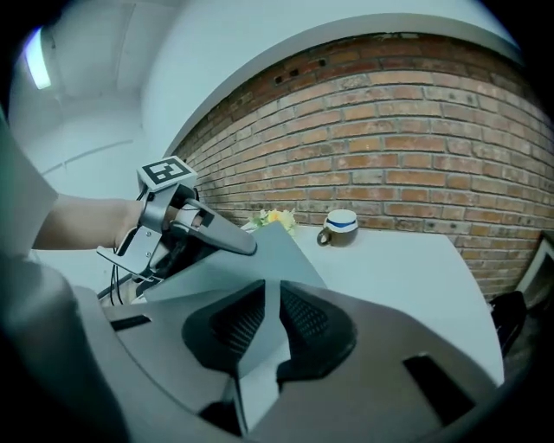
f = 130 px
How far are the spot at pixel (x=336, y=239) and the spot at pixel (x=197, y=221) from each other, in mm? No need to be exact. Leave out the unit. 323
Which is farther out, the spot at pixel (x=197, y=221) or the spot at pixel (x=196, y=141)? spot at pixel (x=196, y=141)
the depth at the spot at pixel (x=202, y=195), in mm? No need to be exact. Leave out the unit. 1122
